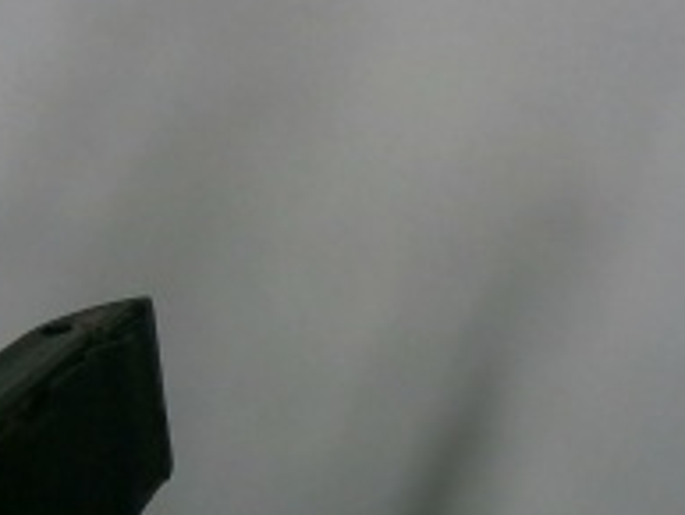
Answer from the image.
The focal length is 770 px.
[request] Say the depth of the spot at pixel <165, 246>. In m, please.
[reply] 0.189 metres
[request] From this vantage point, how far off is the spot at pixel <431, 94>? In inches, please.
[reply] 7.6 inches
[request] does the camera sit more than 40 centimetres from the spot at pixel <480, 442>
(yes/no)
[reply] no
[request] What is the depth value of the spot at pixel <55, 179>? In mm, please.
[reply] 192 millimetres
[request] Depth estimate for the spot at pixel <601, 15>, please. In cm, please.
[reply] 19.5 centimetres
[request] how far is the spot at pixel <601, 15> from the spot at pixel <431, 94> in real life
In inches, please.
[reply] 2.0 inches
